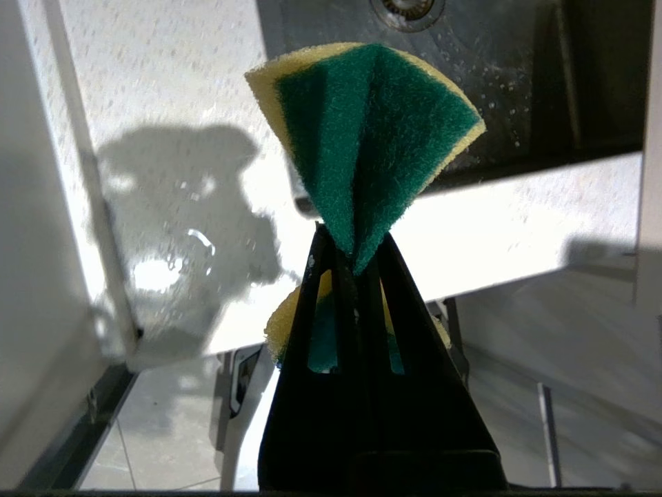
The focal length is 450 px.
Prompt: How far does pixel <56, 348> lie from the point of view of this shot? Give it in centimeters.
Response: about 25.6 centimeters

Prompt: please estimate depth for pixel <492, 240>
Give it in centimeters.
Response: about 43.8 centimeters

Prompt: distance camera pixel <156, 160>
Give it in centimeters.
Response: about 34.7 centimeters

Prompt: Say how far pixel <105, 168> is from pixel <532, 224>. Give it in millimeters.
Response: about 390 millimeters

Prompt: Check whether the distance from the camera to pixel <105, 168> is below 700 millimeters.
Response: yes

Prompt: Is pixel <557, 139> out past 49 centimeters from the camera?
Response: yes

